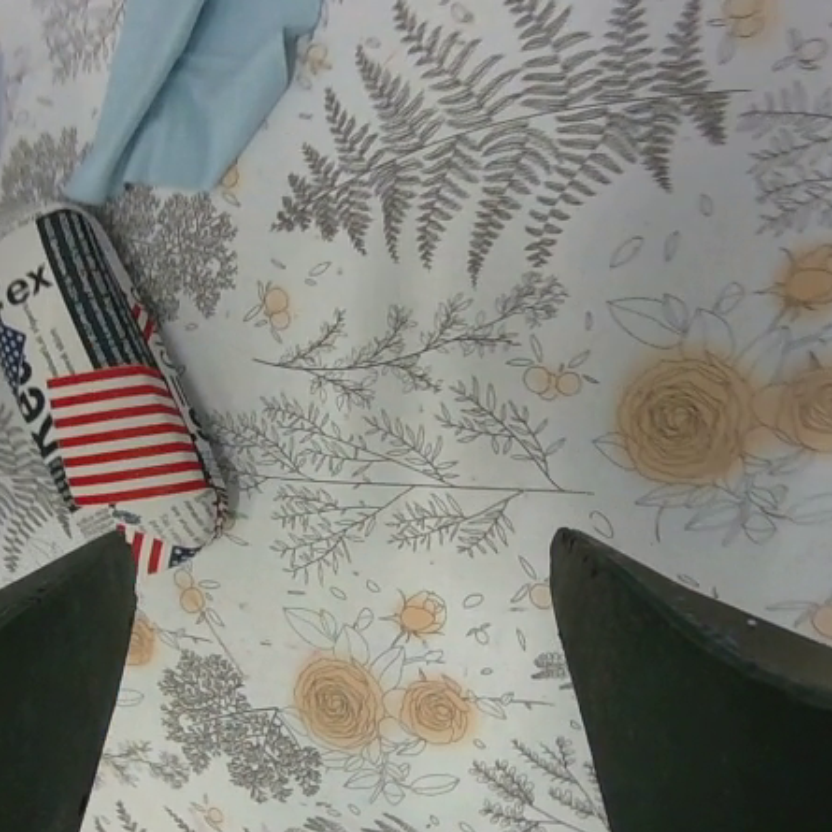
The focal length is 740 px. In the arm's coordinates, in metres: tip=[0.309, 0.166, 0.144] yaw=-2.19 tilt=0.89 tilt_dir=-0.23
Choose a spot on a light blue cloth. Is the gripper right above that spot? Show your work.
Light blue cloth: pixel (200, 66)
Where the gripper would land: (492, 487)
Offset right in the image ≈ -0.111 m
Offset up in the image ≈ 0.163 m
Image right, in the arm's axes = (cos(yaw), sin(yaw)) = (cos(-2.19), sin(-2.19)) = (-0.580, -0.814)
Image up, in the arm's axes = (-sin(yaw), cos(yaw)) = (0.814, -0.580)
Move = offset right · image right + offset up · image up = -0.111 · (-0.580, -0.814) + 0.163 · (0.814, -0.580) = (0.197, -0.004) m
New position = tip + move = (0.309, 0.166) + (0.197, -0.004) = (0.506, 0.162) m
Length of the move = √(0.197² + (-0.004)²) = 0.197 m
Lined up (within 0.02 m)? 0.197 ≥ 0.02, so no
